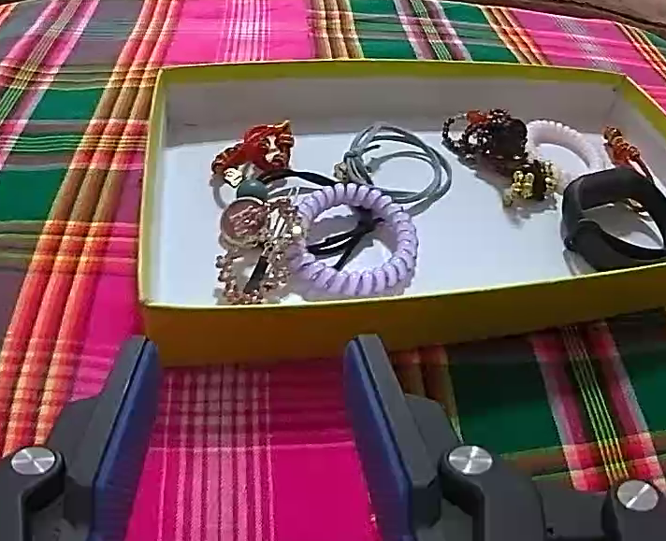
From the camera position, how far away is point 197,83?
0.881ft

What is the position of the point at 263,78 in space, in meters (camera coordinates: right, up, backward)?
(-0.034, 0.096, -0.275)

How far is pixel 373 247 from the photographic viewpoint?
0.24m

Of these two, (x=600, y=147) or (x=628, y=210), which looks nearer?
(x=628, y=210)

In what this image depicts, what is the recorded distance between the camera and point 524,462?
180 millimetres

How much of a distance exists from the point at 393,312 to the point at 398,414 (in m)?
0.09

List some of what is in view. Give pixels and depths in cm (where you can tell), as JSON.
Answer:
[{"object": "black wristband", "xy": [623, 221], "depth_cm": 26.5}, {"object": "yellow-rimmed tray", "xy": [412, 311], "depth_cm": 18.5}, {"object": "purple coil hair tie", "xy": [356, 243]}, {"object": "red ornament", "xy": [258, 149], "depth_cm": 24.9}, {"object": "rhinestone clip", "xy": [253, 243], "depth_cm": 22.4}, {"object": "grey elastic", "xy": [399, 166], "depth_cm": 27.5}]

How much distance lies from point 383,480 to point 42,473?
2.07 inches

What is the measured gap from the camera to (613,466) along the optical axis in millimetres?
180

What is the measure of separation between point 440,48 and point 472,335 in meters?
0.24

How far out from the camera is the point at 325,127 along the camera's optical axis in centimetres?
28.8

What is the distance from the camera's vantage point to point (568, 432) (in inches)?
7.45

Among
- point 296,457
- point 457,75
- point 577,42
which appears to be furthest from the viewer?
point 577,42

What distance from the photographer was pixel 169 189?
0.812ft

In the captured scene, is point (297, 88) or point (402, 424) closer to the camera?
point (402, 424)

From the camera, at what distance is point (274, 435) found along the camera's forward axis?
17.8 centimetres

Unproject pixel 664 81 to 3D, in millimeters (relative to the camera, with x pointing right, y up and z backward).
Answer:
(274, 141, -392)

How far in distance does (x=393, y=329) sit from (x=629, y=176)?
0.507 feet
